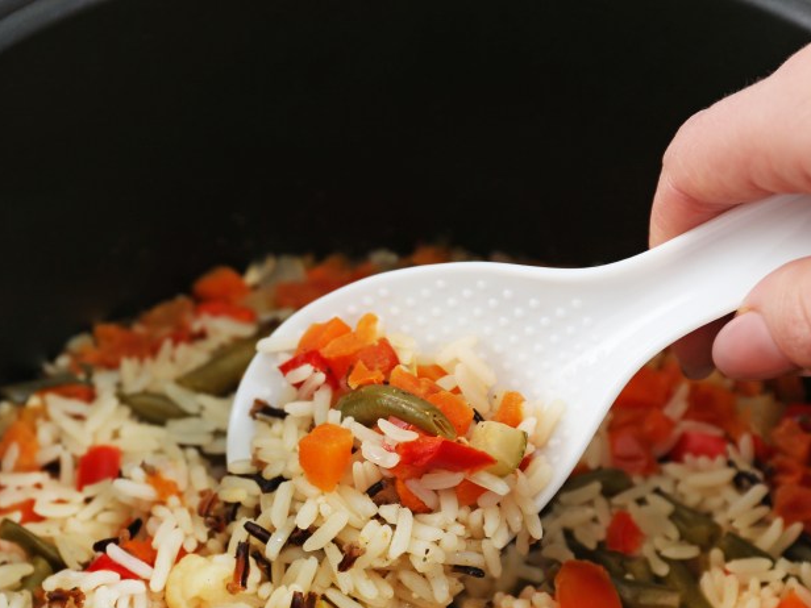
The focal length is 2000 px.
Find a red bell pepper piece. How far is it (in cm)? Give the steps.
Pixel: (440, 456)
Edge pixels: (396, 452), (495, 459)
Apparent size = √((495 - 396)² + (459 - 452)²) = 99 px
Physical size ≈ 2.1 cm
Distance = focal length · physical size / apparent size = 2000 · 2.1 / 99 = 42.4 cm
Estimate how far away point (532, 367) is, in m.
0.44
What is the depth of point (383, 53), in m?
0.49
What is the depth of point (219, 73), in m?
0.49
